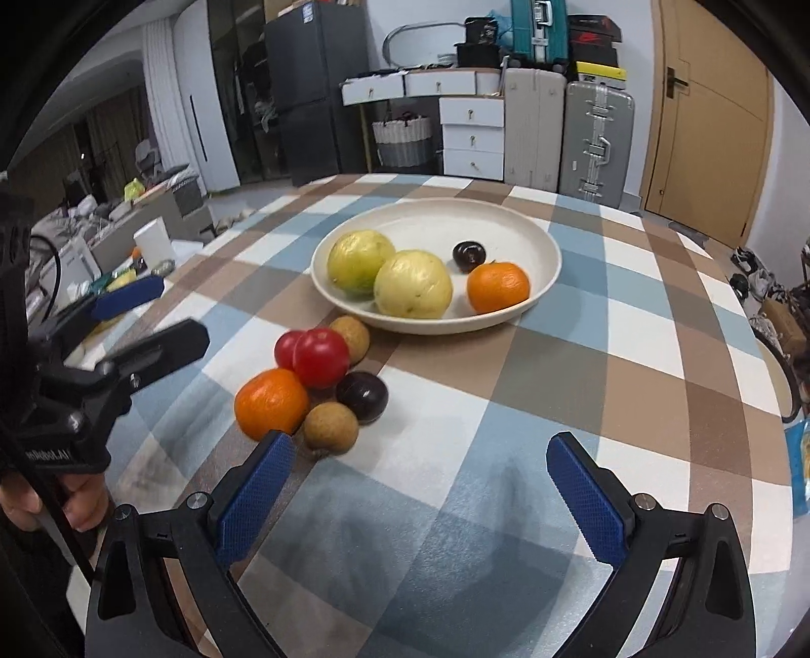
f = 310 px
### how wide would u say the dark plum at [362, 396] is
Approx. 2.6cm.

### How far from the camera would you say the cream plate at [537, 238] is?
Approx. 24.1cm.

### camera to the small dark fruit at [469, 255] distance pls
Approx. 22.1cm.

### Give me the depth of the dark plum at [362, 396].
Approx. 14.7cm.

